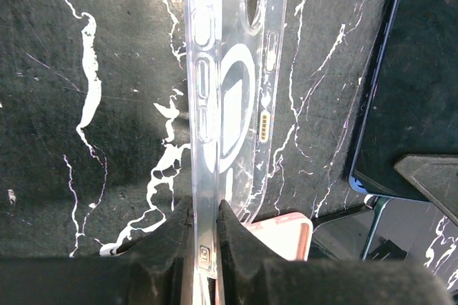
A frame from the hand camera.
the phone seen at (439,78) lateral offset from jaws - 14.3 cm to the right.
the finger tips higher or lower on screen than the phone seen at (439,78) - Lower.
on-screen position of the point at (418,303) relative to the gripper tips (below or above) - Below.
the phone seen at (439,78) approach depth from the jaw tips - 7.5 cm.
